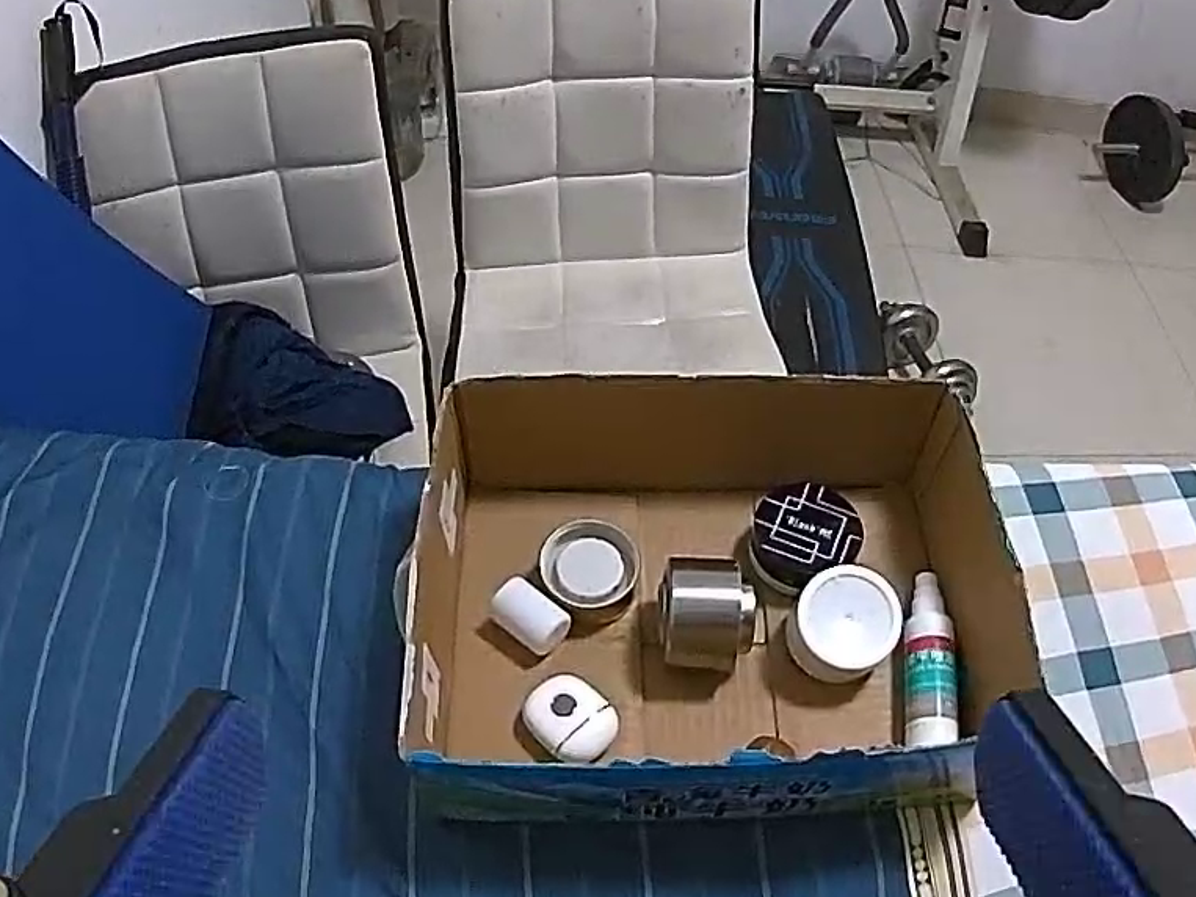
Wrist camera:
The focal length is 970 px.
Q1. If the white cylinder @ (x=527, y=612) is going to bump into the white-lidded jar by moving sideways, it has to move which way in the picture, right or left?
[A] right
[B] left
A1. [A] right

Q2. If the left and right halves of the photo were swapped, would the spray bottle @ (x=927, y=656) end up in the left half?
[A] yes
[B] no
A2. [A] yes

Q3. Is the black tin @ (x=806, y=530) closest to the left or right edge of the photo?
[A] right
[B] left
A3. [A] right

